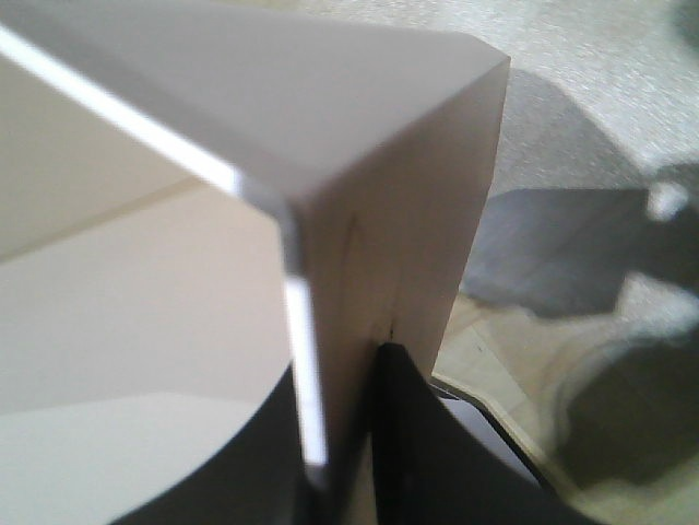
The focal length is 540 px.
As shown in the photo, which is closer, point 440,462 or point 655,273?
point 440,462

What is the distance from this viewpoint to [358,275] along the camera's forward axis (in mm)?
99

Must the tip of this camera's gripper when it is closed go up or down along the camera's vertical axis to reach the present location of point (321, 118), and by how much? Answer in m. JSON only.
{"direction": "up", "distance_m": 0.052}

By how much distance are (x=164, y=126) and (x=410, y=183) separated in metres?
0.063

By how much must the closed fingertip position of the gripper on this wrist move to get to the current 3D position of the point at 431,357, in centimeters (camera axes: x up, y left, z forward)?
(-2.6, -3.9, 14.8)

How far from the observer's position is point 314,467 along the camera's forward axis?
0.091m

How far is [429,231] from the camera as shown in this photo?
0.164 m

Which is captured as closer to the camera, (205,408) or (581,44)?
(205,408)

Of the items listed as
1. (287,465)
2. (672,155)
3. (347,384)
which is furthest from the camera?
(672,155)

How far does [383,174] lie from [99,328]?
28.7cm

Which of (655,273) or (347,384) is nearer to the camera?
(347,384)

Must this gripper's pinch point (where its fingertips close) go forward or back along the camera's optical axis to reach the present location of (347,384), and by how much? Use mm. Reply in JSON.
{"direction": "back", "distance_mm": 21}

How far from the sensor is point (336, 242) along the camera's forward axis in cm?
8.3

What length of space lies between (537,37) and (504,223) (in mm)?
251

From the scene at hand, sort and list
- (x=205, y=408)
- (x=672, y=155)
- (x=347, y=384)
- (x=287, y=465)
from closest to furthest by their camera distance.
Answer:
1. (x=287, y=465)
2. (x=347, y=384)
3. (x=205, y=408)
4. (x=672, y=155)

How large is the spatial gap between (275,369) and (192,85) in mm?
228

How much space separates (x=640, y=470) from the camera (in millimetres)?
671

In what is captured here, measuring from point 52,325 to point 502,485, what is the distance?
1.058 ft

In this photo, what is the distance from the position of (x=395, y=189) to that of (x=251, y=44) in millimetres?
44

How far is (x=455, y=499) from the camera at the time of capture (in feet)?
0.209

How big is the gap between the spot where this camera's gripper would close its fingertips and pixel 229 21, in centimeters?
8.5

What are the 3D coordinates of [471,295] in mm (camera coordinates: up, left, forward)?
(-71, -162, 740)

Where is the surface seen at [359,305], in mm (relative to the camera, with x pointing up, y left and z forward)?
(-12, -1, 103)

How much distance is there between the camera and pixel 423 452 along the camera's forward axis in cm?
7.5

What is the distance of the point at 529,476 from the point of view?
33.00 inches

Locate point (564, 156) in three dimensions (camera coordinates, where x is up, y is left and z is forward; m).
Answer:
(0.102, -0.249, 0.641)

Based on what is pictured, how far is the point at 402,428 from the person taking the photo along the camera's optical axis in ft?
0.271
